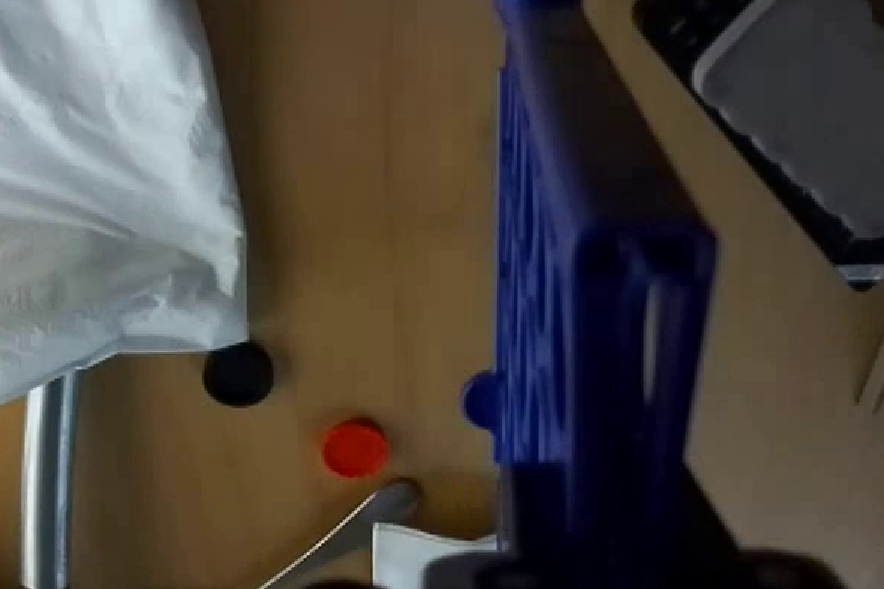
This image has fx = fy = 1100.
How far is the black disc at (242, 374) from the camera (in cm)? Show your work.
True size: about 3.3 cm
Opposite edges: (204, 387), (275, 365)
Size in pixels = sqrt((275 - 204)^2 + (387 - 365)^2) = 74 px
Depth = focal length * true size / size in pixels = 1100 * 3.3 / 74 = 49.1 cm
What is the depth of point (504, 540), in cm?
14.7
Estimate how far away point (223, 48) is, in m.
0.401
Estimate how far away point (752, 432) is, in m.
0.531
